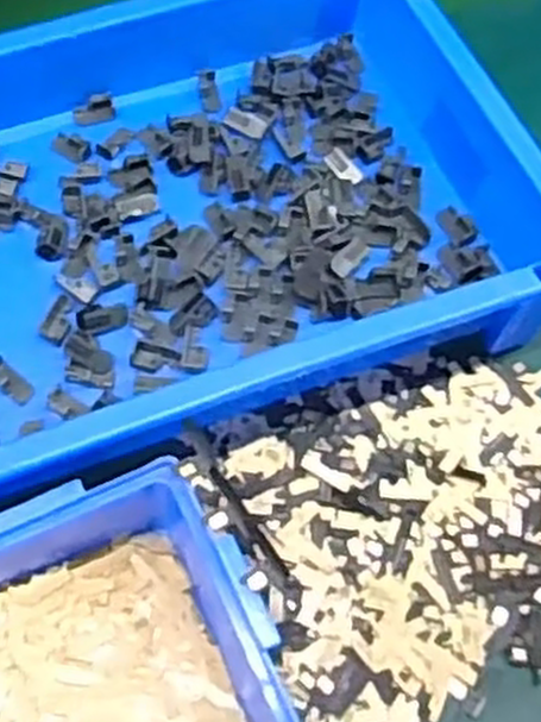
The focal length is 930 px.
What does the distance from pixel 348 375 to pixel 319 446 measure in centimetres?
3.9

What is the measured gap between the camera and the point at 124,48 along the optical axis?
0.473 m

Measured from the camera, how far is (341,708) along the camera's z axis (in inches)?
14.82

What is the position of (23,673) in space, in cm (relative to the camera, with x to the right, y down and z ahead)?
(-9.3, 11.5, 35.8)

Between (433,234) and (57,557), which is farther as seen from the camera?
(433,234)

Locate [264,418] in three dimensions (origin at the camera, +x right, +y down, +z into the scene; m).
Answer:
(-0.004, 0.023, 0.420)

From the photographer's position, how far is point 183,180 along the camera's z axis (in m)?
0.449

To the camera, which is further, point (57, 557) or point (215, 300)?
point (215, 300)

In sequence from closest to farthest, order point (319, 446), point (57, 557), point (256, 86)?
point (57, 557) < point (319, 446) < point (256, 86)

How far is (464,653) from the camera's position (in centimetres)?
39.3

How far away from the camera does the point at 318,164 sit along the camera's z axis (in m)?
0.459

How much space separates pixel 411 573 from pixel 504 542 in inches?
1.68

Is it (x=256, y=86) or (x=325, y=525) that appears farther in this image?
(x=256, y=86)

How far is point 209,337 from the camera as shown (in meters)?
0.416

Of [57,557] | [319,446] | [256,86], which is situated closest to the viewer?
[57,557]

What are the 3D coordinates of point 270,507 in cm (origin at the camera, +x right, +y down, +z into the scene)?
(-0.2, 5.8, 39.9)

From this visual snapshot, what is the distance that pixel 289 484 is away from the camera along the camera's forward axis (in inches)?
16.01

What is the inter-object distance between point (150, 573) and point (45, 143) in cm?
21.4

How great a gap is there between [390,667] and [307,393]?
11.4 centimetres

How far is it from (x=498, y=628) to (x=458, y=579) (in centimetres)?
2.3

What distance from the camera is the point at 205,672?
1.213ft

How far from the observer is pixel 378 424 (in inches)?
16.75

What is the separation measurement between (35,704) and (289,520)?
0.397 feet
